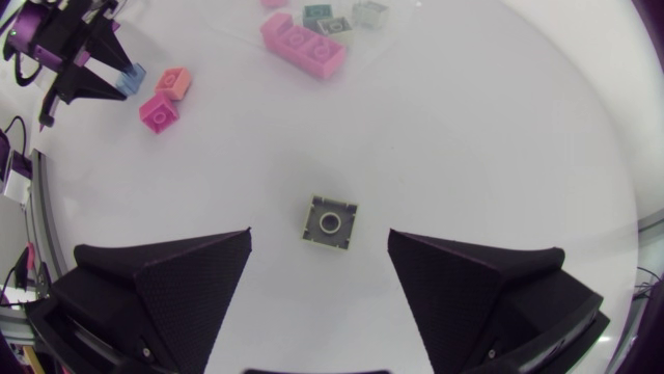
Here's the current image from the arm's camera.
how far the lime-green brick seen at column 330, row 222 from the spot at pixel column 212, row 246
0.085 metres
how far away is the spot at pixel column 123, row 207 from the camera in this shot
0.174 metres
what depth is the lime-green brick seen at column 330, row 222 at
0.149 metres
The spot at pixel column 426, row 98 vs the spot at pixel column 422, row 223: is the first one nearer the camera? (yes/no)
No
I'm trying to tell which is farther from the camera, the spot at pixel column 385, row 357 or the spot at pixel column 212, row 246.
The spot at pixel column 385, row 357
